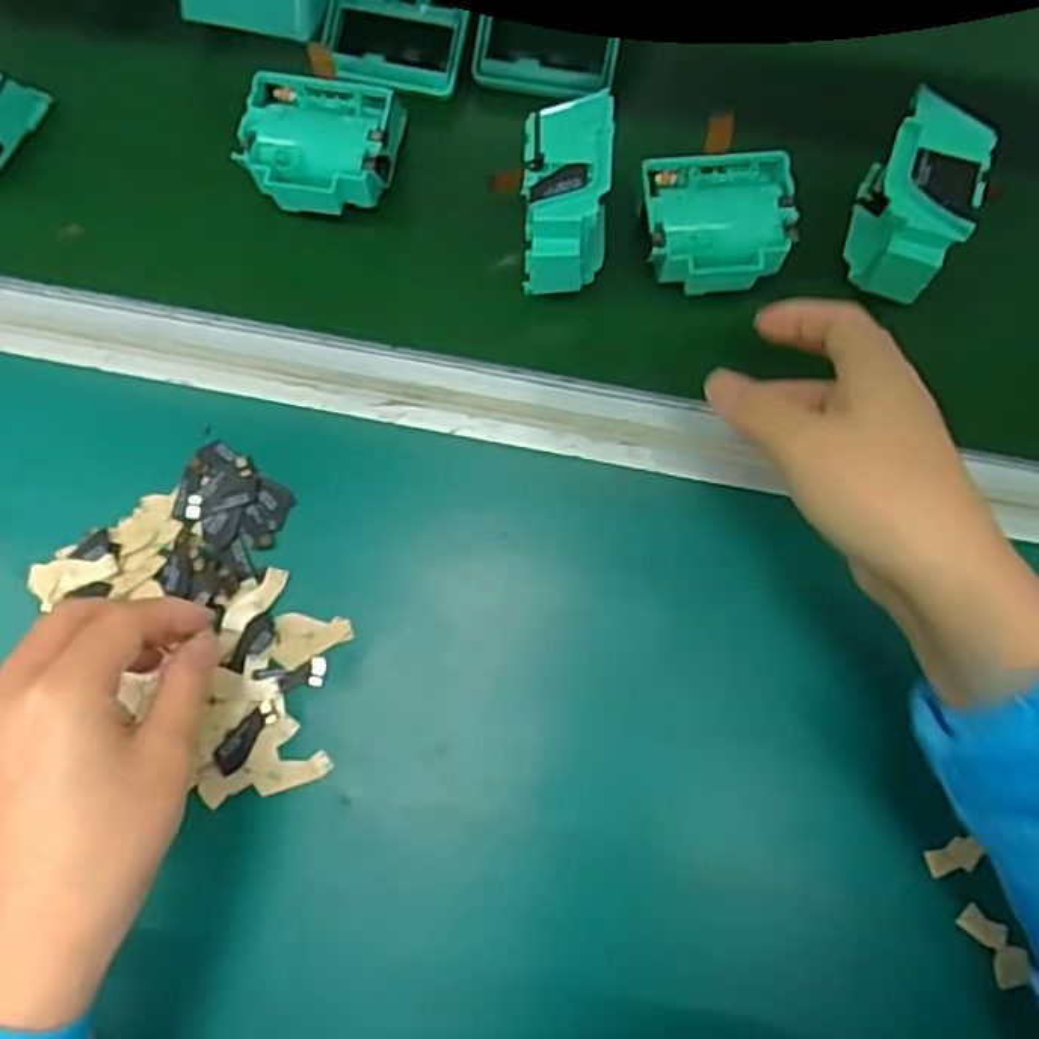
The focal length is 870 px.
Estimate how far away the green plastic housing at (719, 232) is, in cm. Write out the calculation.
Edges: (645, 218), (799, 218)
Real span: about 7.7 cm
Span in pixels = 799 - 645 = 154 px
Depth = focal length * real span / span in pixels = 870 * 7.7 / 154 = 43.5 cm
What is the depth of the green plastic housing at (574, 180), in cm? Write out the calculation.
Edges: (571, 99), (560, 294)
Real span: about 9.6 cm
Span in pixels = sqrt((571 - 560)^2 + (294 - 99)^2) = 195 px
Depth = focal length * real span / span in pixels = 870 * 9.6 / 195 = 42.8 cm
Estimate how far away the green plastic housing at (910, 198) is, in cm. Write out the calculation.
Edges: (971, 114), (863, 293)
Real span: about 10.1 cm
Span in pixels = sqrt((971 - 863)^2 + (293 - 114)^2) = 209 px
Depth = focal length * real span / span in pixels = 870 * 10.1 / 209 = 42.0 cm
